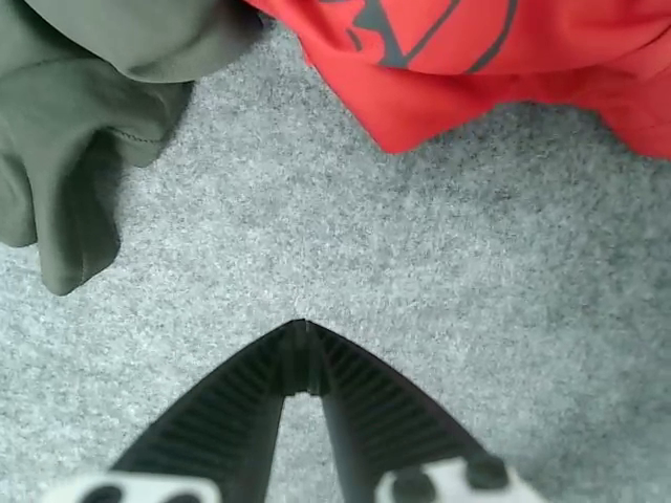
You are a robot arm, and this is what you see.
What is the distance between the camera and the spot at (490, 219)? Answer: 0.210 metres.
Can you tell how far the spot at (534, 289) is from the camera? Answer: 0.219 metres.
Please tell me the depth of the spot at (503, 303) as seen from the camera. Answer: 0.221 metres.
